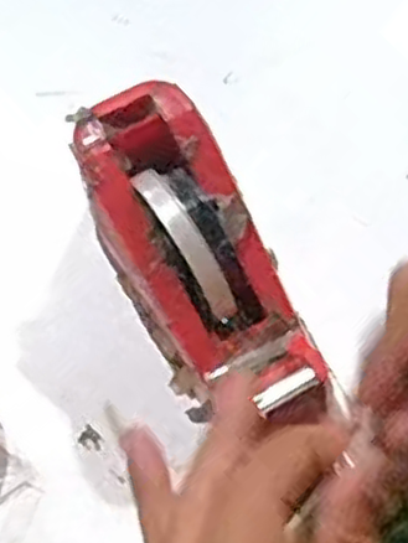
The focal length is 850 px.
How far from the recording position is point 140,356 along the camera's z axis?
0.50 metres

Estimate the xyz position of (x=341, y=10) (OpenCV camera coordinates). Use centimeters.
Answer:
(9.7, -18.4, 58.7)

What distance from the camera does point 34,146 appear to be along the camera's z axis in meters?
0.56

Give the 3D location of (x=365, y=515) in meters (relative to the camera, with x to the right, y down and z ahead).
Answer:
(0.044, 0.067, 0.239)

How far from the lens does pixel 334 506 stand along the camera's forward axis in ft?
0.78

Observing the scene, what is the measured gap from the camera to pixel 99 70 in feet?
1.89

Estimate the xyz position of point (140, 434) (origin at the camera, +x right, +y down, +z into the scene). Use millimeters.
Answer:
(-21, 54, 287)

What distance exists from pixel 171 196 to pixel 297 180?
0.527 feet

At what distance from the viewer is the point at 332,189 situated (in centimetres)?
55.1

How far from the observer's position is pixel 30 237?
0.54 m

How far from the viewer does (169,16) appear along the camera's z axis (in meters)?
0.58

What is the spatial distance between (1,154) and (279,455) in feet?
1.27

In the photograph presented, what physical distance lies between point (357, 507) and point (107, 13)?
44.3 cm

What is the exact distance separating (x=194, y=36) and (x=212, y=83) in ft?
0.13

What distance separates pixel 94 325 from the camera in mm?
506

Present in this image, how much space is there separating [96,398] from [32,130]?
0.19m

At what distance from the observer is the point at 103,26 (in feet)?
1.92
